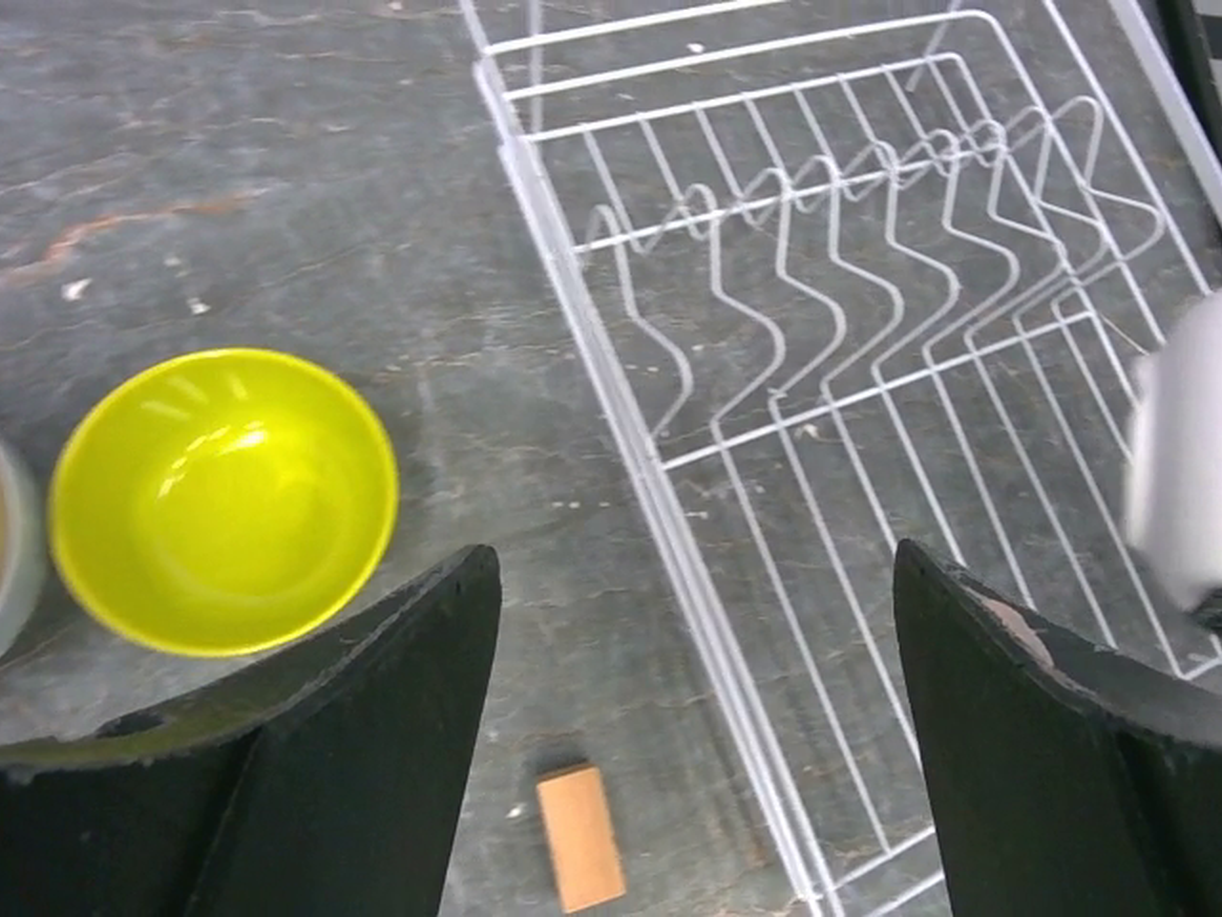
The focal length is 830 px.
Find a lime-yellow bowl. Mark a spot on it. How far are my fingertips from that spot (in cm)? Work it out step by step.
Where the fingertips would meet: at (693, 564), depth ≈ 14.9 cm
Lime-yellow bowl: at (228, 472), depth ≈ 33.4 cm
Ahead = object depth − fingertip depth = 33.4 − 14.9 = 18.5 cm
Right of the fingertips ≈ -19.2 cm
Down from the fingertips ≈ -1.4 cm
Distance = √(ahead² + right² + down²) = √(18.5² + (-19.2)² + (-1.4)²) = 26.7 cm
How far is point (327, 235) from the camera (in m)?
0.379
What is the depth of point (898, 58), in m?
0.491
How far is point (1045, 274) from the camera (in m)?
0.478
